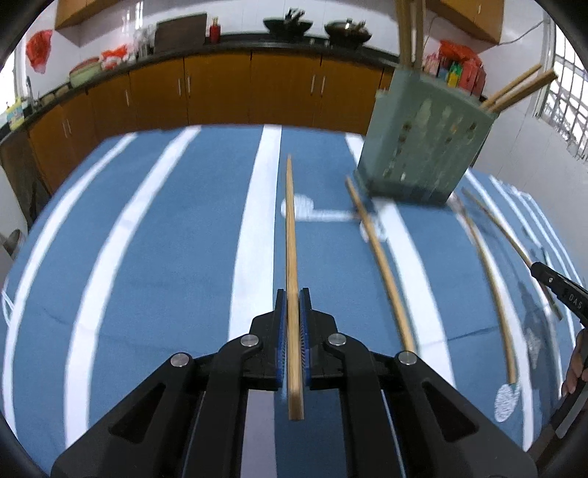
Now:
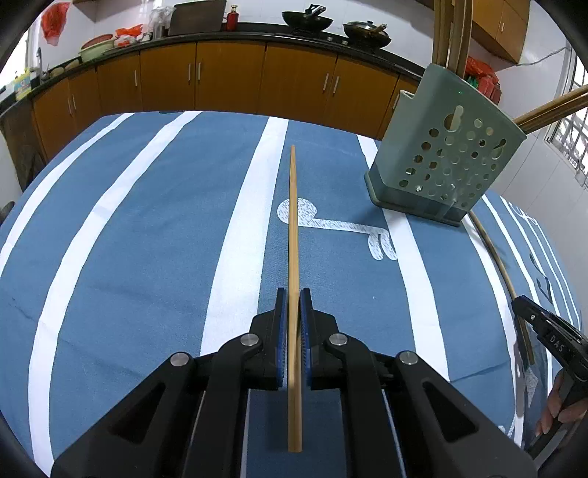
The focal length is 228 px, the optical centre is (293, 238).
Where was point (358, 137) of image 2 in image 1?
[346, 135]
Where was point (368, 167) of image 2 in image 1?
[355, 162]
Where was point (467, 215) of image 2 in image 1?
[451, 196]
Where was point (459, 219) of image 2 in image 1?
[444, 200]
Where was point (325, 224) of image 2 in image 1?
[322, 216]
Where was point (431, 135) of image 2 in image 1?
[406, 129]
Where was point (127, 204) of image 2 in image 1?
[148, 215]
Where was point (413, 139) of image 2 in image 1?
[390, 134]
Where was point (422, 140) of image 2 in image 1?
[398, 134]
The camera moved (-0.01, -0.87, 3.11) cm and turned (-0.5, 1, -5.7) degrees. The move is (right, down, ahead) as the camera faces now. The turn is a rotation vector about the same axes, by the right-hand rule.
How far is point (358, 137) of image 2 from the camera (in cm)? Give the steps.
Same point in image 1: (346, 135)
Lens distortion: too large to triangulate
Estimated depth ≈ 30.4 cm
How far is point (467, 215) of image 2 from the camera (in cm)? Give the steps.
Same point in image 1: (451, 196)
Lens distortion: too large to triangulate
Estimated depth ≈ 24.5 cm
